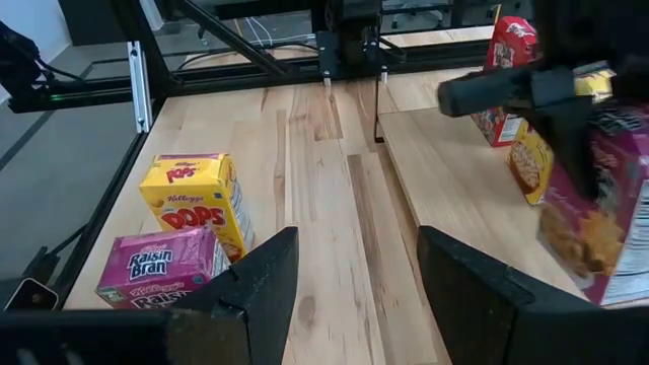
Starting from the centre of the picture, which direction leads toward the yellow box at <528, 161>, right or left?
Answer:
Right
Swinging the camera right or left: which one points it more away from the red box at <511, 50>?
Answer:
Left
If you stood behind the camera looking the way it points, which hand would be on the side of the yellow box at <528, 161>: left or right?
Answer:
Right
